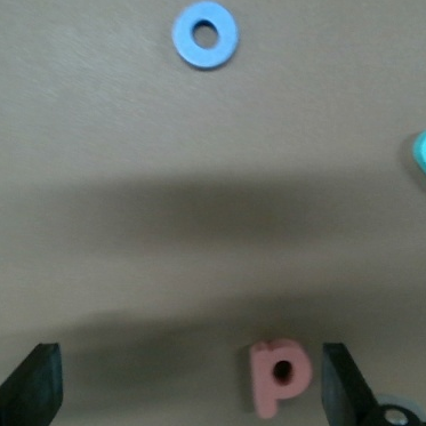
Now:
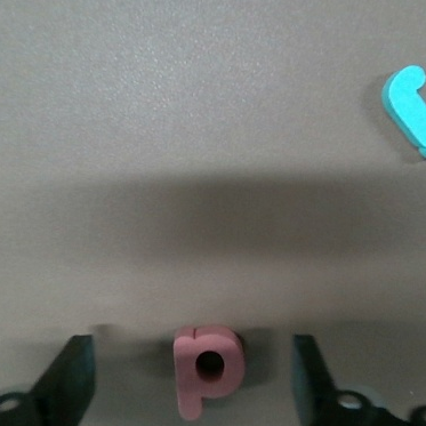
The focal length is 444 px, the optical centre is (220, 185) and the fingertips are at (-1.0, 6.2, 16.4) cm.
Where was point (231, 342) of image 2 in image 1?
[299, 352]
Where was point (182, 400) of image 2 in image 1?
[260, 401]
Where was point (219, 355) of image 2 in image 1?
[290, 364]
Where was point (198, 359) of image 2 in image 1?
[273, 368]
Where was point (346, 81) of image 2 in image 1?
[385, 139]
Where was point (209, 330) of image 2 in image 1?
[282, 344]
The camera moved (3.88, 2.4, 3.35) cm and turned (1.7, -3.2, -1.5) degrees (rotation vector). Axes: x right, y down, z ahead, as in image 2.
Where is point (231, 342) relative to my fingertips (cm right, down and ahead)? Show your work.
Match in image 1: (299, 352)
Lens distortion: small
Without the rotation = (299, 352) rotated by (-1.7, 3.2, 1.5) degrees = (321, 372)
Disparity in x = 321 − 231 = 90 px
Pixels from centre = 321 − 220 = 101 px
Depth = (focal length × move right − pixels from centre × move ahead) ÷ disparity = (444 × 3.88 − 101 × 3.35) ÷ 90 = (1722.72 − 338.35) ÷ 90 = 1384.37 ÷ 90 = 15.4 cm
Right of the camera = (x − centre x) × depth ÷ focal length = (231 − 220) × 15.4 ÷ 444 = 0.4 cm
Down from the camera = (y − centre y) × depth ÷ focal length = (342 − 185) × 15.4 ÷ 444 = 5.4 cm
Offset = (right, down, depth) − fingertips = (0.4, 5.4, 15.4) − (-1.0, 6.2, 16.4) = (1.4, -0.8, -1.0) cm
Between the fingers? yes
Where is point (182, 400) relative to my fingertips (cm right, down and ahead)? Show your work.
Match in image 1: (260, 401)
Lens distortion: small
Without the rotation = (260, 401) rotated by (-1.7, 3.2, 1.5) degrees = (280, 420)
Disparity in x = 280 − 182 = 98 px
Pixels from centre = 280 − 220 = 60 px
Depth = (focal length × move right − pixels from centre × move ahead) ÷ disparity = (444 × 3.88 − 60 × 3.35) ÷ 98 = (1722.72 − 201) ÷ 98 = 1521.72 ÷ 98 = 15.5 cm
Right of the camera = (x − centre x) × depth ÷ focal length = (182 − 220) × 15.5 ÷ 444 = -1.3 cm
Down from the camera = (y − centre y) × depth ÷ focal length = (400 − 185) × 15.5 ÷ 444 = 7.5 cm
Offset = (right, down, depth) − fingertips = (-1.3, 7.5, 15.5) − (-1.0, 6.2, 16.4) = (-0.3, 1.3, -0.9) cm
Between the fingers? maybe
